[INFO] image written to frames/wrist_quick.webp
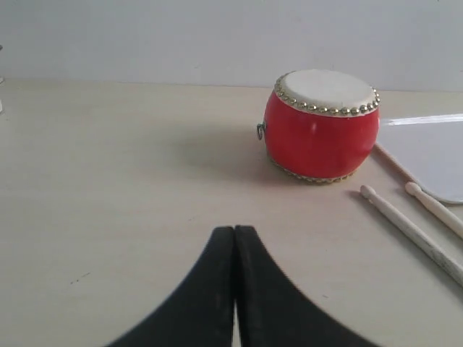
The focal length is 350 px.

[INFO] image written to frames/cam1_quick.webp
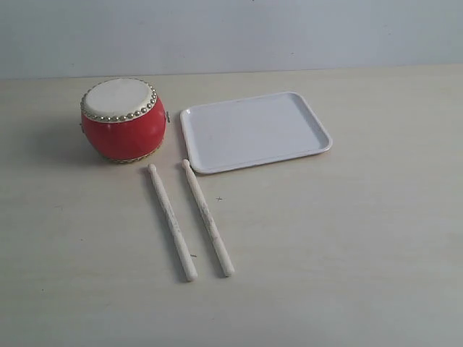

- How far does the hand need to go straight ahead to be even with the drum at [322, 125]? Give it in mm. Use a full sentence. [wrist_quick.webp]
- The drum at [322, 125] lies ahead of the gripper tips, along the gripper axis, by 271 mm.
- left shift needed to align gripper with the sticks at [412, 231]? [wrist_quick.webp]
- no
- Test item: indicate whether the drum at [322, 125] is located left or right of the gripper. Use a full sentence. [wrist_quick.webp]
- The side of the gripper that the drum at [322, 125] is on is the right.
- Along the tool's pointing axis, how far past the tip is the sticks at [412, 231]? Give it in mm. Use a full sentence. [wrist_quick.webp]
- Looking down the gripper's axis, the fingertips are behind the sticks at [412, 231] by 221 mm.
